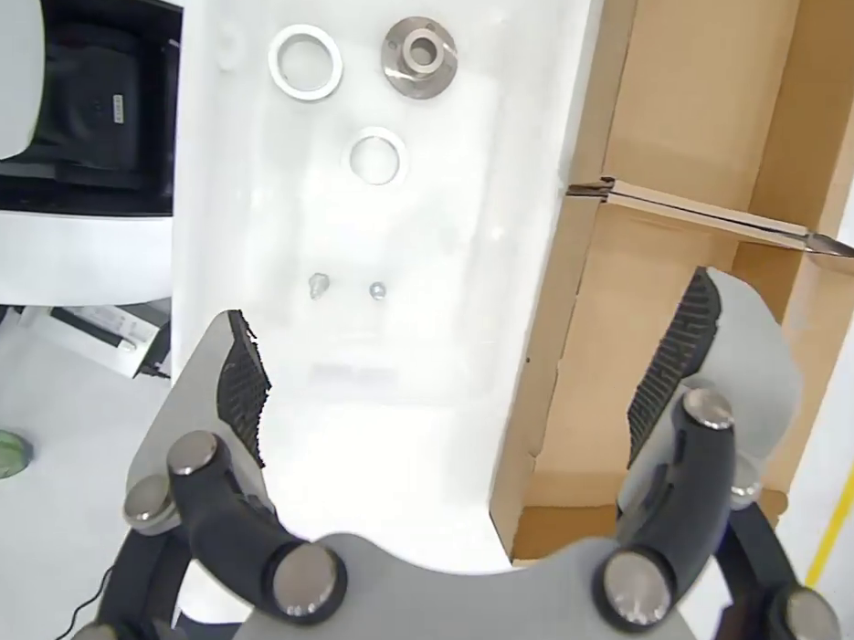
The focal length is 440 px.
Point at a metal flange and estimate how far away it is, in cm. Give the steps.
Pixel: (420, 57)
Endpoints: (391, 85), (446, 30)
Span in the image = √((446 - 391)² + (85 - 30)²) = 78 px
Physical span ≈ 5.6 cm
Depth = focal length · physical span / span in the image = 440 · 5.6 / 78 = 31.6 cm
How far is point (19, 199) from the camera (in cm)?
56.4
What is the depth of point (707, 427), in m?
0.08
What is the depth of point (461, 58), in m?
0.34
